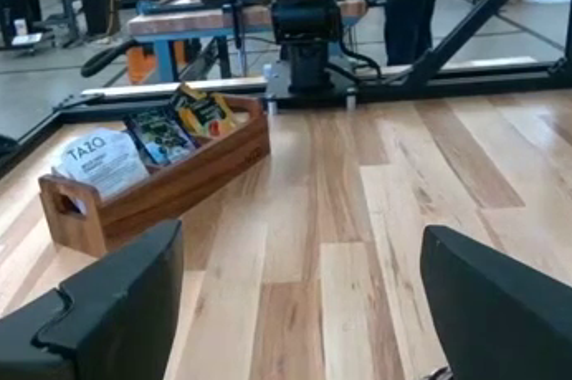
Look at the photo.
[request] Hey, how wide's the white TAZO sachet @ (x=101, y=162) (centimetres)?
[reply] 6.0
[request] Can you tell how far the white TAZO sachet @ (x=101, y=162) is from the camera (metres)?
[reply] 0.456
